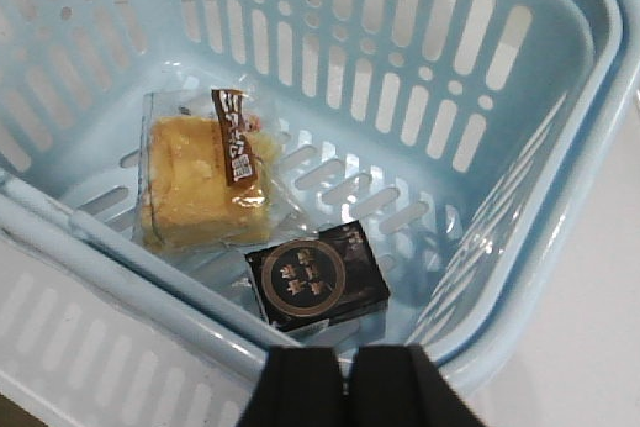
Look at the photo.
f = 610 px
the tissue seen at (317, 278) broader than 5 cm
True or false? True
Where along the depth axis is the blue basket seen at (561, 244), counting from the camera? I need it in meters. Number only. 0.199
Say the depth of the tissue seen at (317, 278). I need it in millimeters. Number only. 352
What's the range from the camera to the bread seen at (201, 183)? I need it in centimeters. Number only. 35.7
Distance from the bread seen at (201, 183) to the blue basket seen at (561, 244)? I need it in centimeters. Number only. 22.2
